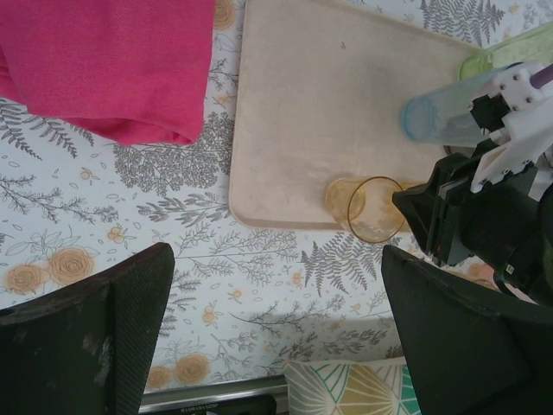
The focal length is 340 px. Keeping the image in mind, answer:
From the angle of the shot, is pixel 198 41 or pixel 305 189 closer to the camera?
pixel 198 41

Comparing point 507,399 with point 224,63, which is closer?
point 507,399

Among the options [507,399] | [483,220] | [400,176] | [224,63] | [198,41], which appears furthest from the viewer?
[400,176]

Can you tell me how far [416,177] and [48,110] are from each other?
0.438m

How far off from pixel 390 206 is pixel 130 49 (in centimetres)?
31.4

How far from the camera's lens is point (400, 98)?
17.62 inches

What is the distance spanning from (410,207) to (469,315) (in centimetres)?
26.7

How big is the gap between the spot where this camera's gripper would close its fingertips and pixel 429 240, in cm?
19.7

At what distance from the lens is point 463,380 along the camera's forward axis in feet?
0.274

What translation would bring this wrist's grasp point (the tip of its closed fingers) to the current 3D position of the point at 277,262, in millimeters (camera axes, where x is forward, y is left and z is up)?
(272, -5, -49)

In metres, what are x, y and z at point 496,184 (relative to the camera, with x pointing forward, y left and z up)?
(0.243, -0.161, 0.017)

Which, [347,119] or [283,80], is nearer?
[283,80]

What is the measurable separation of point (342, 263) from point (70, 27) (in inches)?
15.16

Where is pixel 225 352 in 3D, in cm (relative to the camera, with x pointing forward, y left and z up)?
(41.4, 5.8, -17.7)

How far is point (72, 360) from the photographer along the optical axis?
0.076 meters

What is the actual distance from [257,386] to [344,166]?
0.995 feet

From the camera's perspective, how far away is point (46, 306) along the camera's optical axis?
77 millimetres

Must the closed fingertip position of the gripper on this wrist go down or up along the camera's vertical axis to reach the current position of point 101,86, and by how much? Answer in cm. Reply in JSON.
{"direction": "up", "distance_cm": 12.2}

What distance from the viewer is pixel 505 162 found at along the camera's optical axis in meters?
0.223

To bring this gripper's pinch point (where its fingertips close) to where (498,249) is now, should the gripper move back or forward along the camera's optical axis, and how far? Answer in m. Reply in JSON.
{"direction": "forward", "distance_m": 0.086}

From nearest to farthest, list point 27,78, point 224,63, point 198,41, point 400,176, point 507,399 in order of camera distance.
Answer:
point 507,399 → point 27,78 → point 198,41 → point 224,63 → point 400,176

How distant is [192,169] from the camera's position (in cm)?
36.9

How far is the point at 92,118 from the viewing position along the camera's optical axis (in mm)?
295

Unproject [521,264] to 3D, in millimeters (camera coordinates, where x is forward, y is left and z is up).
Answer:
(222, -165, -37)

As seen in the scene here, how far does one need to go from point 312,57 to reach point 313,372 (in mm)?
358

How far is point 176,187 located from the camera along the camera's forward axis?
36.6cm

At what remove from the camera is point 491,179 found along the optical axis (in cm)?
23.7
